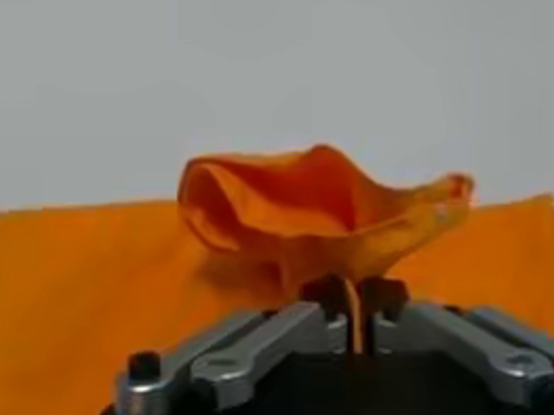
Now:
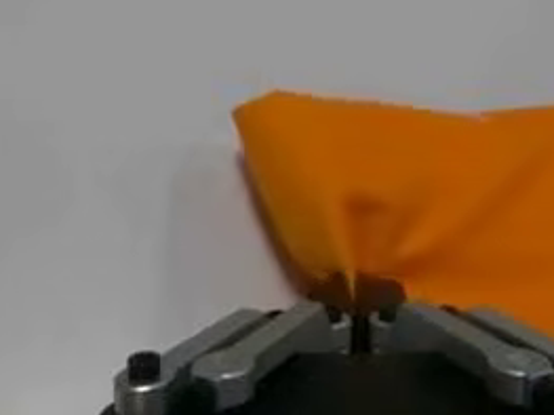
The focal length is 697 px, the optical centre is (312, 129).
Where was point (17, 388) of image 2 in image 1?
out of view
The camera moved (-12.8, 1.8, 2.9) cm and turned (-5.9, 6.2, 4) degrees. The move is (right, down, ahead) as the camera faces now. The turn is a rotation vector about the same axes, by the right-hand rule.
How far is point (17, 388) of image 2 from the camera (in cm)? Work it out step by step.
In image 1: out of view, so can't triangulate
Depth ≈ 22.0 cm
